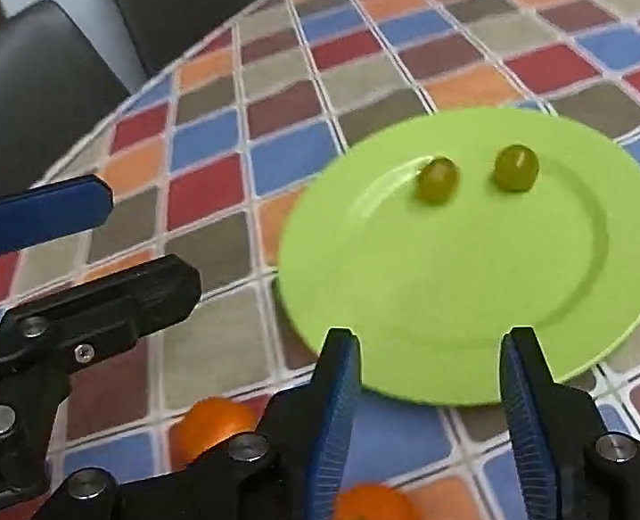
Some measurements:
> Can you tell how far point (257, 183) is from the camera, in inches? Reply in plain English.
In this image, the depth of point (257, 183) is roughly 16.0 in.
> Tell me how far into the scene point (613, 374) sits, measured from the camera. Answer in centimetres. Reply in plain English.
Point (613, 374) appears at a camera distance of 22.7 cm.
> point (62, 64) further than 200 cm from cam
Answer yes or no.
No.
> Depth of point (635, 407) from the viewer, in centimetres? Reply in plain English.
From the viewpoint of this photo, point (635, 407) is 21.3 cm away.
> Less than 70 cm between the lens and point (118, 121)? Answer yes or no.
Yes.
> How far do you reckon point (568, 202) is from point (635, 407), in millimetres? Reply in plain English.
The estimated distance from point (635, 407) to point (568, 202) is 133 mm.
